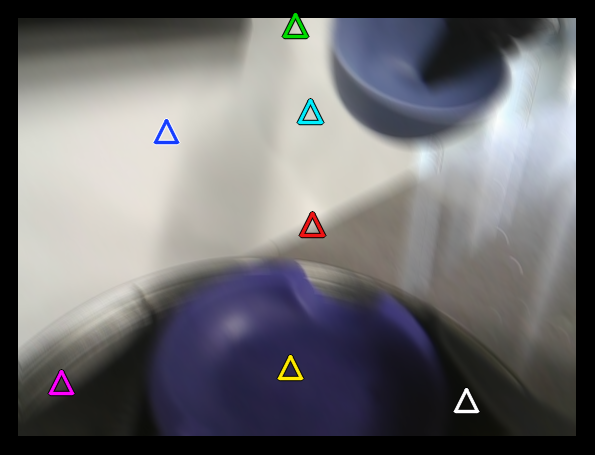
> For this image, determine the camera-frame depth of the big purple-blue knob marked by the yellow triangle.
roughly 9.1 centimetres
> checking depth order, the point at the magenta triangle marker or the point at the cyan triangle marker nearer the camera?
the point at the magenta triangle marker
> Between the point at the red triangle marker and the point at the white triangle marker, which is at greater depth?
the point at the red triangle marker
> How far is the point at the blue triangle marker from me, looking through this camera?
roughly 44.2 centimetres
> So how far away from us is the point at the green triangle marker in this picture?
roughly 50.2 centimetres
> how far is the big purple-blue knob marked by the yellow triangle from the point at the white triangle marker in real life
roughly 3.3 centimetres
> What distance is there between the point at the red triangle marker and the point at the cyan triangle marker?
roughly 17.1 centimetres
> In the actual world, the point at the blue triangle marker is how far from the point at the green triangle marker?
roughly 19.0 centimetres
